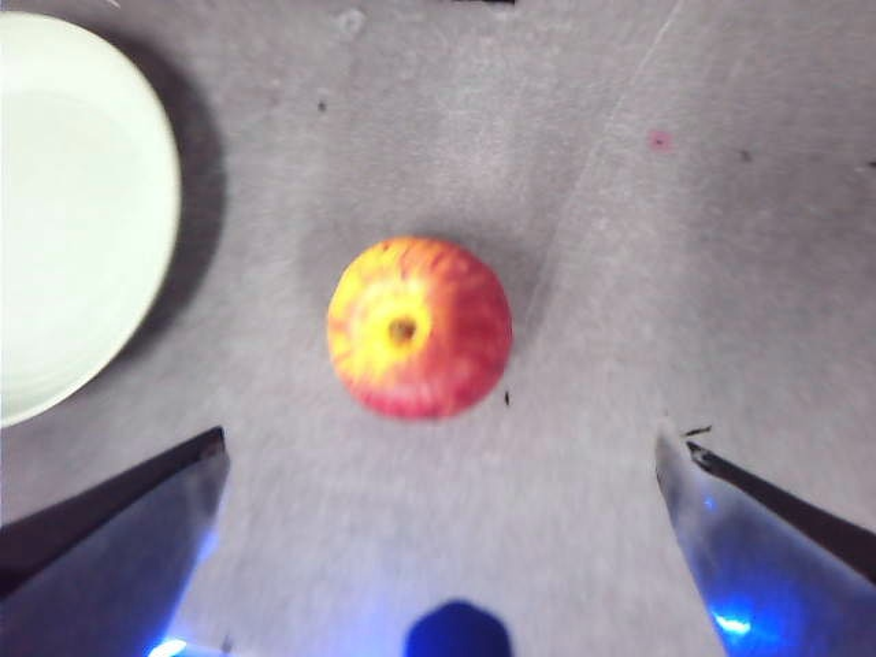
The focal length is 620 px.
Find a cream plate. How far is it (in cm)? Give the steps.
Pixel: (89, 167)
Edges: (89, 33), (89, 378)
Apparent size = 378 - 33 = 345 px
Actual size ~ 16.5 cm
Depth = focal length * actual size / apparent size = 620 * 16.5 / 345 = 29.7 cm
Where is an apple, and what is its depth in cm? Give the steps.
Pixel: (418, 331)
Edges: (327, 327), (511, 327)
Apparent size = 511 - 327 = 184 px
Actual size ~ 6.9 cm
Depth = focal length * actual size / apparent size = 620 * 6.9 / 184 = 23.2 cm
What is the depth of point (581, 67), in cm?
29.0
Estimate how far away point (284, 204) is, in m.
0.30
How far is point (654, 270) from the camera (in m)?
0.27
